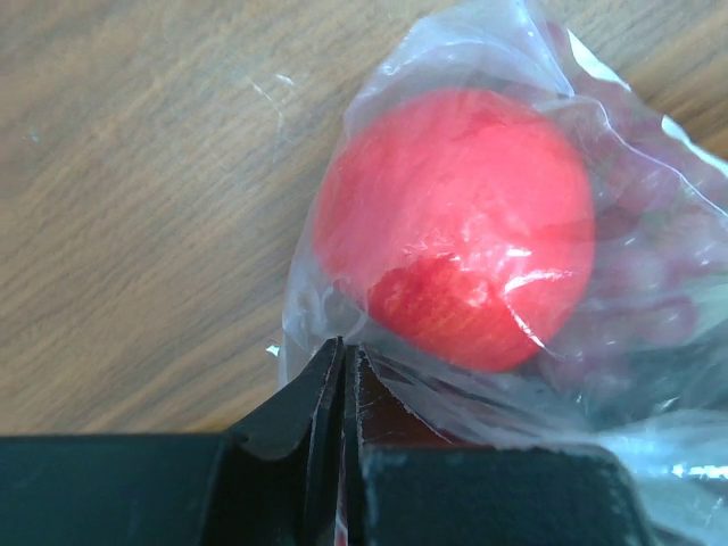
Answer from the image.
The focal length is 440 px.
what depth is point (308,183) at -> ~6.5 inches
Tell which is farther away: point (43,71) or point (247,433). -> point (43,71)
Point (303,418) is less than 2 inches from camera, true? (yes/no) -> no
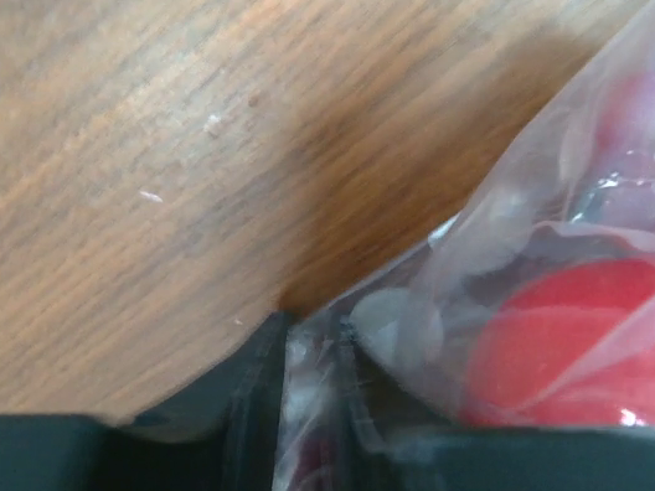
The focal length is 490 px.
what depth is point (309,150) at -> ~5.0 inches
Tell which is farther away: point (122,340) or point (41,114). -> point (122,340)
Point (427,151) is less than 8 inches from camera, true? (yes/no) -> yes
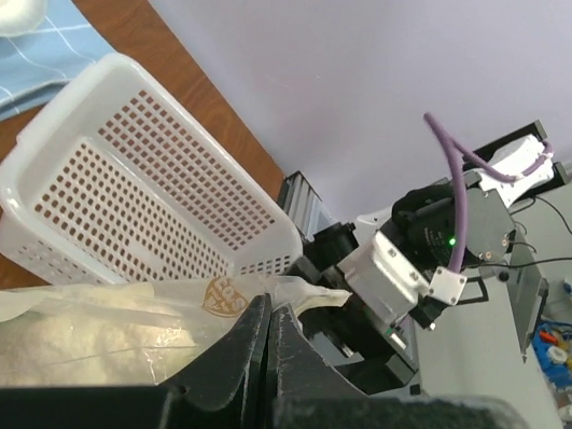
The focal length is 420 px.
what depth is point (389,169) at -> ~38.2 inches
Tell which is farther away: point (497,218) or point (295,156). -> point (295,156)
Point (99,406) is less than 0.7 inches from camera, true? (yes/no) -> no
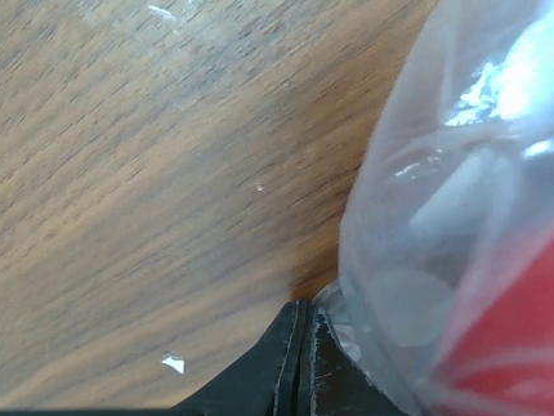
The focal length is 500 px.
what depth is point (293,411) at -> ~3.2 inches
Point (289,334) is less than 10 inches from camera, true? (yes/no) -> yes
